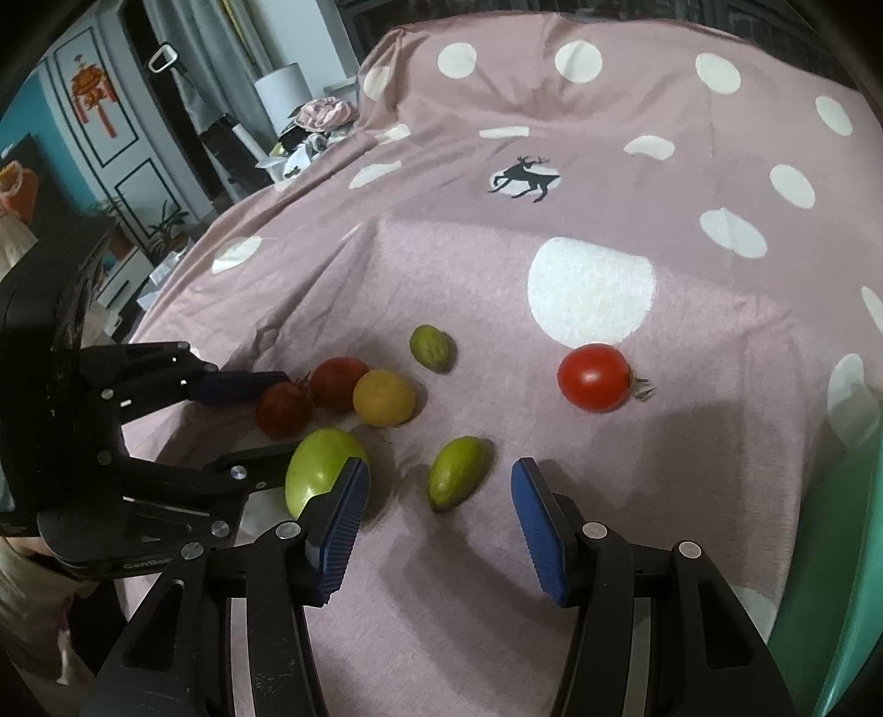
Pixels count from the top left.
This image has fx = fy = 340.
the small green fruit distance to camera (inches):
4.9
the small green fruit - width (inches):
0.8
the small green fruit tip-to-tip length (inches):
1.3
